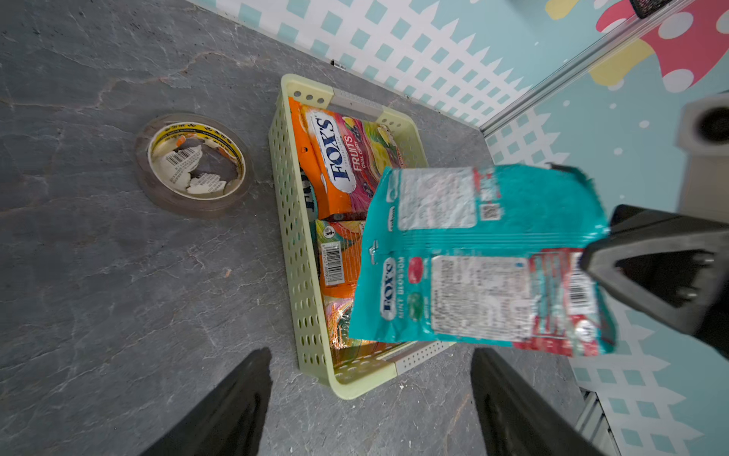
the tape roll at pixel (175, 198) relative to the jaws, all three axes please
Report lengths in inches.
6.8 inches to the left, 0.0 inches up and 6.0 inches forward.
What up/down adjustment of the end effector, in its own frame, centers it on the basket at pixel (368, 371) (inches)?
4.7 inches down.
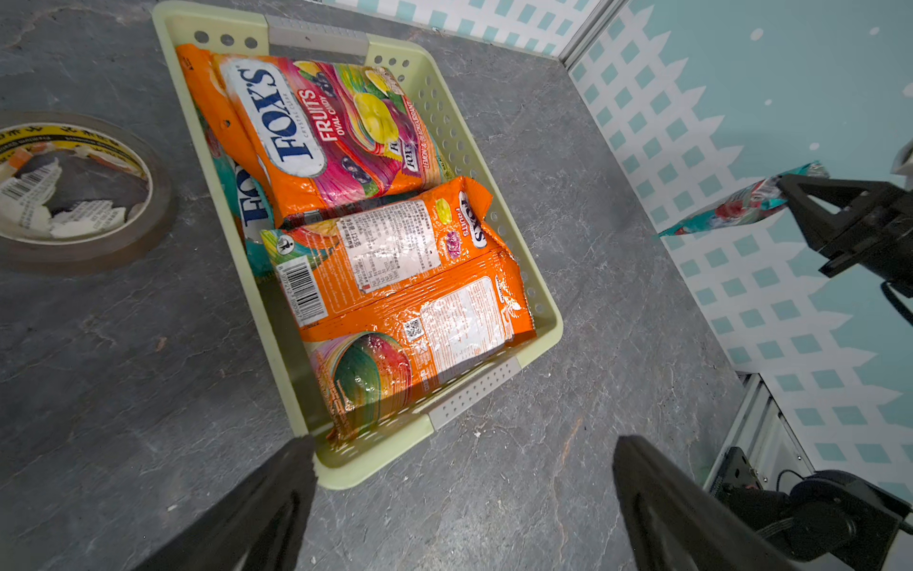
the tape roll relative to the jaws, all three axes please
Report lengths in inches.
8.7 inches to the left, 0.5 inches up and 4.5 inches forward.
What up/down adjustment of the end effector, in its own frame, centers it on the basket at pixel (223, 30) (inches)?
5.1 inches up.
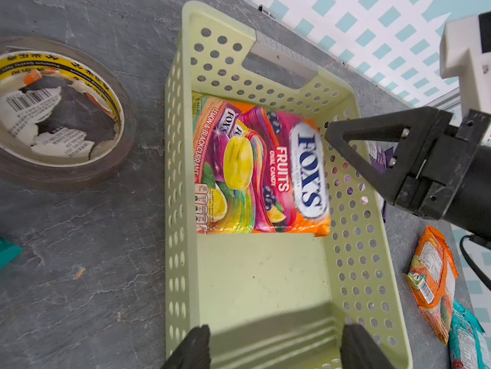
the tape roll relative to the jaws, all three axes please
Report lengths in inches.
6.9 inches to the left, 3.5 inches up and 5.1 inches forward.
